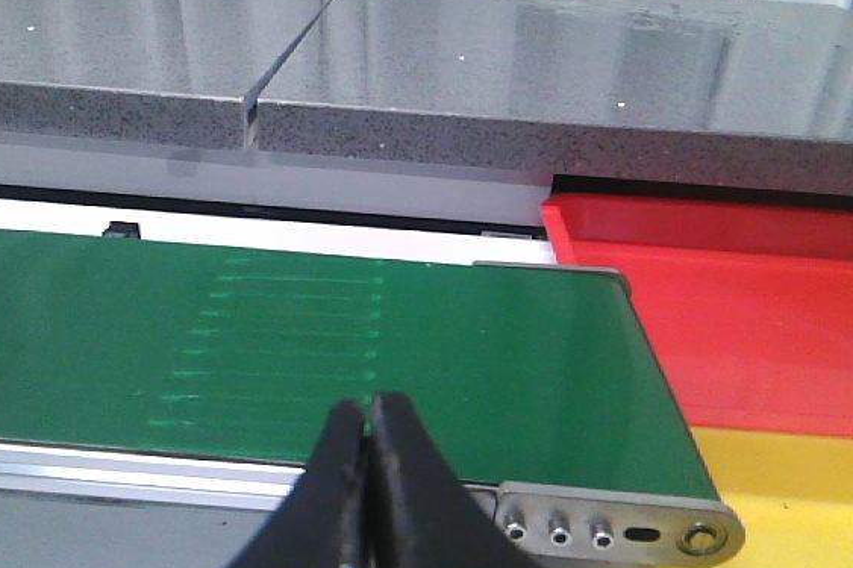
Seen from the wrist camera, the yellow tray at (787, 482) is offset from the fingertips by 186 mm to the right.
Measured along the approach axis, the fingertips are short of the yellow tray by 184 mm.
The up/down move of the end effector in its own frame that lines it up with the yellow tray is 145 mm down.
